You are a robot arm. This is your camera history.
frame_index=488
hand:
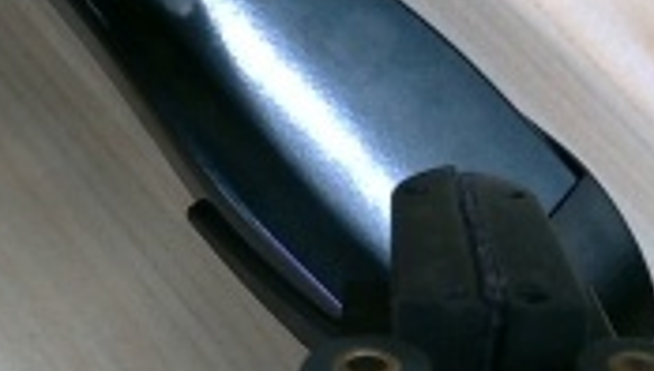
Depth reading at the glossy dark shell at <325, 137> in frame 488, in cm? 12
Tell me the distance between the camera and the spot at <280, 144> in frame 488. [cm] 12
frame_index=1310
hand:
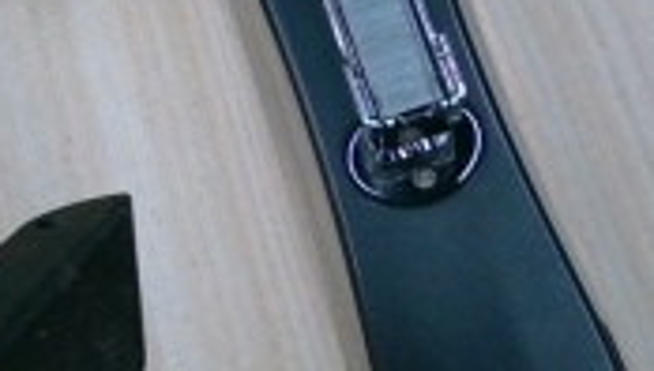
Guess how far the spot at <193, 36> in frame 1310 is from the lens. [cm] 20
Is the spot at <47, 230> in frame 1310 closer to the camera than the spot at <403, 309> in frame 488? No.
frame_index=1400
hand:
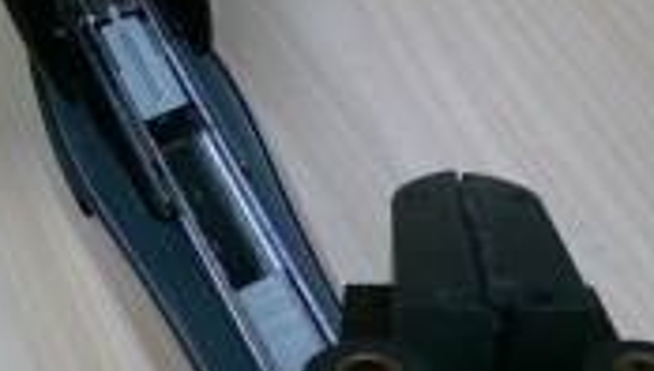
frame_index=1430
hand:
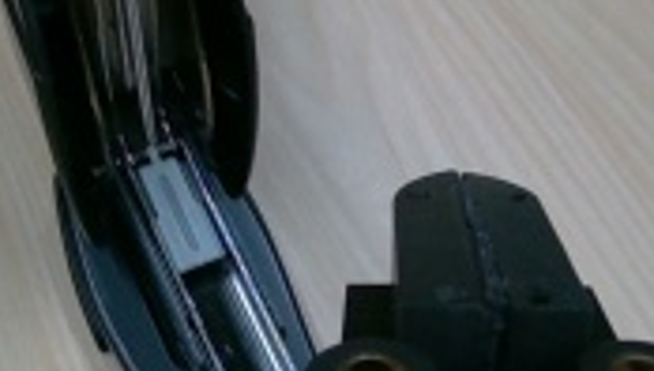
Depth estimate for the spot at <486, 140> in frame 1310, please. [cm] 17
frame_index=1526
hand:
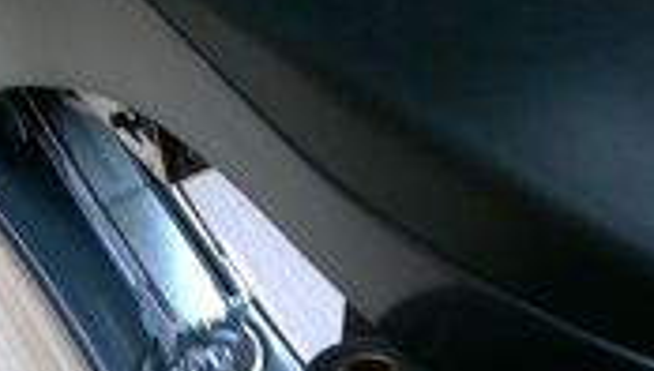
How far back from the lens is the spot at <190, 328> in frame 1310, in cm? 18
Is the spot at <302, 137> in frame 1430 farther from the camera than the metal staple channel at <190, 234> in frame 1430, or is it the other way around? spot at <302, 137> in frame 1430
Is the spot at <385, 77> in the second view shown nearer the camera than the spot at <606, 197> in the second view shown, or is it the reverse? spot at <385, 77> in the second view shown
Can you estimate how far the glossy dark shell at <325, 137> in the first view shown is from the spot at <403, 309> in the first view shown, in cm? 6
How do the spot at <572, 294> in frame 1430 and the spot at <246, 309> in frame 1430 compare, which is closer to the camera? spot at <572, 294> in frame 1430
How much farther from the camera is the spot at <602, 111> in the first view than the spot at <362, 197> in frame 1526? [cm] 7
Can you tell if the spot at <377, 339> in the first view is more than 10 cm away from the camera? No.
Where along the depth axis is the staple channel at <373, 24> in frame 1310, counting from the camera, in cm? 15
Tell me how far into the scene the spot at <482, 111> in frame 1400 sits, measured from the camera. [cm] 26
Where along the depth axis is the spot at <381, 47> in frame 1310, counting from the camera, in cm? 15
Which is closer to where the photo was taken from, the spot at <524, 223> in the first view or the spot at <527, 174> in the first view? spot at <524, 223> in the first view
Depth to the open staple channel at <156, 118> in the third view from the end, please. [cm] 20
